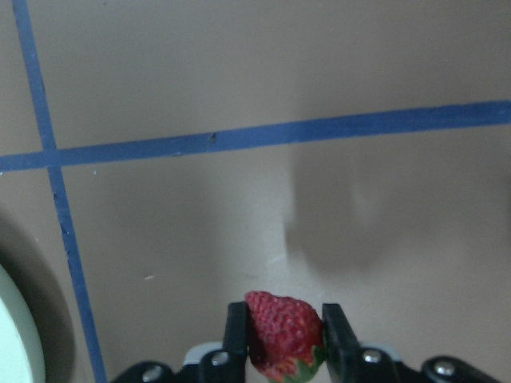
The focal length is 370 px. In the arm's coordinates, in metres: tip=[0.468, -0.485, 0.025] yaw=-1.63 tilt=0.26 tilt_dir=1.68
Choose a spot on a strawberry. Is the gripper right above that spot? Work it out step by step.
Strawberry: pixel (281, 336)
Spot straight below the gripper: (284, 326)
Error right in the image ≈ 0.003 m
Error up in the image ≈ 0.009 m, ignoring height (the point only appears below the landing spot because of the viewpoint)
Image right, in the arm's axes = (cos(yaw), sin(yaw)) = (cos(-1.63), sin(-1.63)) = (-0.059, -0.998)
Image up, in the arm's axes = (-sin(yaw), cos(yaw)) = (0.998, -0.059)
Move = error right × image right + error up × image up = 0.003 × (-0.059, -0.998) + 0.009 × (0.998, -0.059) = (0.009, -0.004) m
Target = tip + move = (0.468, -0.485) + (0.009, -0.004) = (0.477, -0.489) m
Distance to move = √(0.009² + (-0.004)²) = 0.010 m
Lined up (within 0.02 m)? 0.010 < 0.02, so yes
